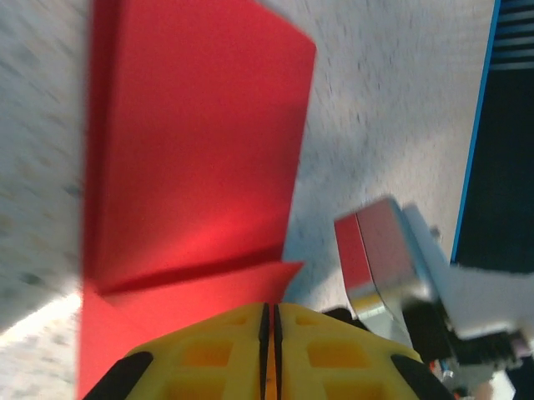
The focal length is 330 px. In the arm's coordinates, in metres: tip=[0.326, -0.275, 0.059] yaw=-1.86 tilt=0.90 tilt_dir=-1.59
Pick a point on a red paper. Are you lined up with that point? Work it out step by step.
Red paper: at (192, 132)
Spot straight below the gripper: (174, 269)
Error right in the image ≈ 0.011 m
Error up in the image ≈ 0.050 m
Image right, in the arm's axes = (cos(yaw), sin(yaw)) = (cos(-1.86), sin(-1.86)) = (-0.285, -0.958)
Image up, in the arm's axes = (-sin(yaw), cos(yaw)) = (0.958, -0.285)
Move = error right × image right + error up × image up = 0.011 × (-0.285, -0.958) + 0.050 × (0.958, -0.285) = (0.045, -0.025) m
New position = tip + move = (0.326, -0.275) + (0.045, -0.025) = (0.371, -0.300) m
Length of the move = √(0.045² + (-0.025)²) = 0.051 m
Lined up (within 0.02 m)? 0.051 ≥ 0.02, so no
